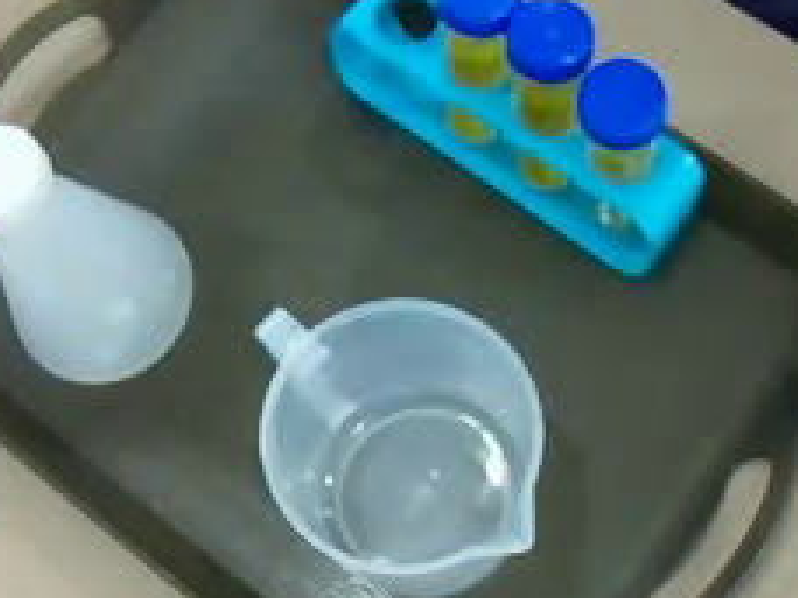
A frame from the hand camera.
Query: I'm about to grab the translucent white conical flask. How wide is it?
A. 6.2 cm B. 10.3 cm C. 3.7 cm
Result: A
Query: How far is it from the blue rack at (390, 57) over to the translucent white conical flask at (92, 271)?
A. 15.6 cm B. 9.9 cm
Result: A
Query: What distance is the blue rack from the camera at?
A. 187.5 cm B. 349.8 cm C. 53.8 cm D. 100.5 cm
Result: C
